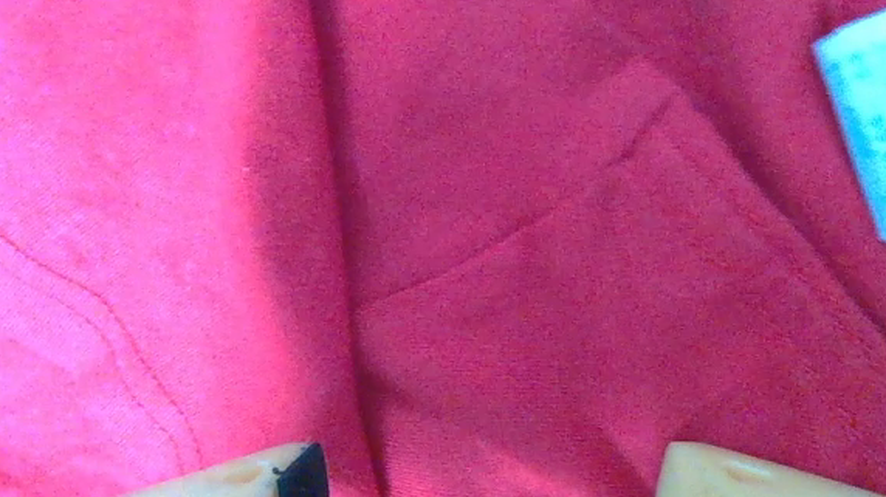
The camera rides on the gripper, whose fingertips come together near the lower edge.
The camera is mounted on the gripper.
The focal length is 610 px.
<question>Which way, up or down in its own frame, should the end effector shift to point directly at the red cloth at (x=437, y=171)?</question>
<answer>Go up.</answer>
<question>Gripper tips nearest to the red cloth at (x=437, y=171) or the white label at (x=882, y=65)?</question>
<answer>Pretty sure it's the red cloth.</answer>
